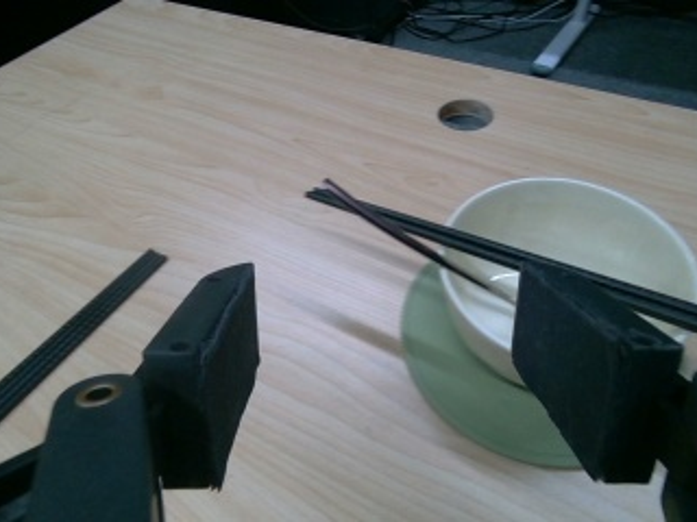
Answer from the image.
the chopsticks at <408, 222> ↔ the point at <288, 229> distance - 0.156 metres
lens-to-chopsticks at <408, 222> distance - 0.222 metres
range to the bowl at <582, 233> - 0.276 metres
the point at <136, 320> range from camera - 0.319 metres
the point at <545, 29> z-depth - 1.758 metres
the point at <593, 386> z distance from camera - 0.073 metres
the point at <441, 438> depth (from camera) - 0.252 metres
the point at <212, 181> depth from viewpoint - 0.402 metres
